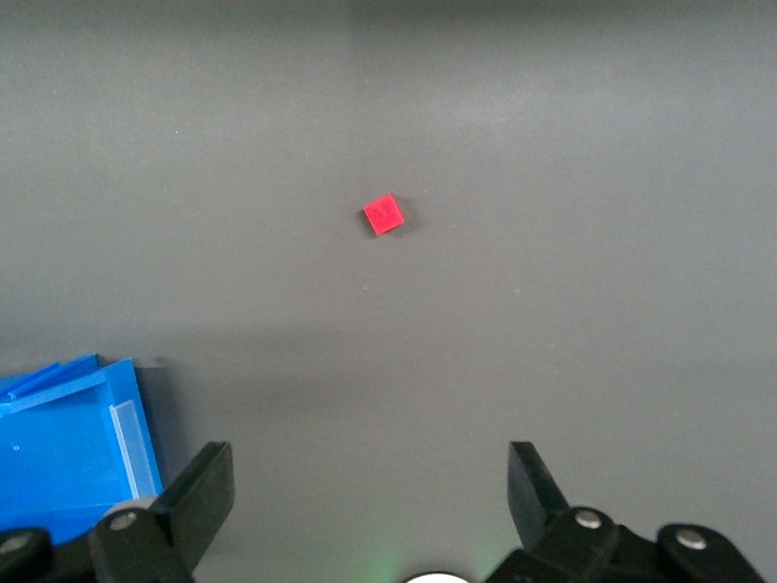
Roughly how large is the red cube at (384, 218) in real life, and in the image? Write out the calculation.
Actual span ≈ 4.1 cm
Edge pixels: (375, 199), (391, 231)
Apparent span = sqrt((391 - 375)^2 + (231 - 199)^2) = 36 px
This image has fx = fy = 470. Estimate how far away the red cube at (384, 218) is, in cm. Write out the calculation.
Distance = focal length * actual span / apparent span = 470 * 4.1 / 36 = 53.5 cm
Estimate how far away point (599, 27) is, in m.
0.520
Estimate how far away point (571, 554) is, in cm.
9.3
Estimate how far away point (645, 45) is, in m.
0.522
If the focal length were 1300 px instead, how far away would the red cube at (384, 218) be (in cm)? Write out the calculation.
Distance = focal length * actual span / apparent span = 1300 * 4.1 / 36 = 148.1 cm
